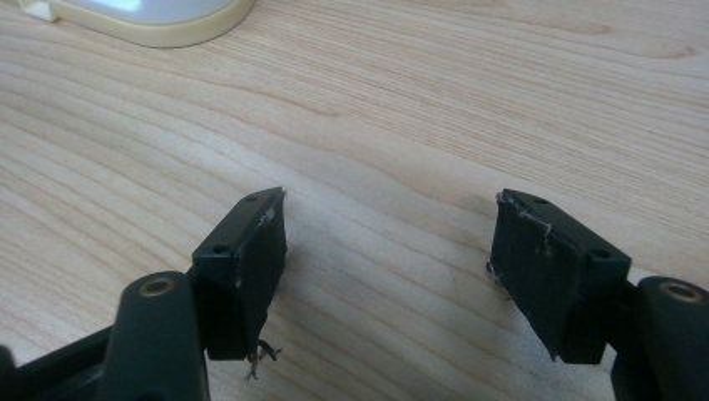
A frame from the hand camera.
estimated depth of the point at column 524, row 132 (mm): 132
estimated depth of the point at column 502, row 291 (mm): 103
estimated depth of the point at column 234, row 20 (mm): 158
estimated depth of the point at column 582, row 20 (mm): 163
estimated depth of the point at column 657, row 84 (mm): 144
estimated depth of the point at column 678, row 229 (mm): 113
